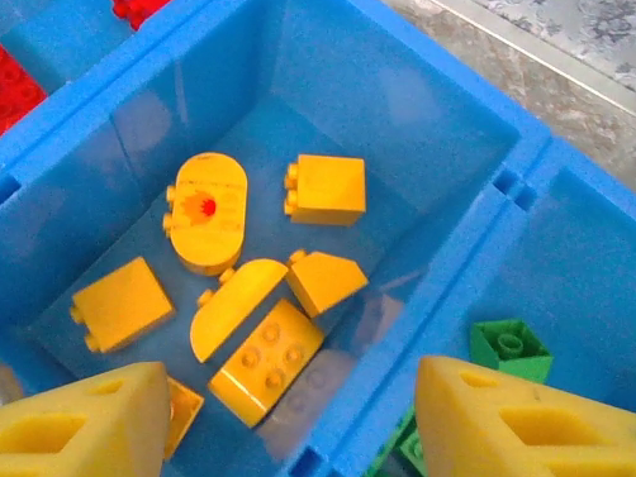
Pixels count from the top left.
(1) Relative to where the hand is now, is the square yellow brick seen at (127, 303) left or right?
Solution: Left for the square yellow brick seen at (127, 303).
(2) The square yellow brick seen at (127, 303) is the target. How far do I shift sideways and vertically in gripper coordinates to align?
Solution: It's 80 mm to the left and 79 mm down in the gripper's frame.
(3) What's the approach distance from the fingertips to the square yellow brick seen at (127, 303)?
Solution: Something like 128 mm.
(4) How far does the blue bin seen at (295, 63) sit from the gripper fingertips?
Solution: Looks like 224 mm.
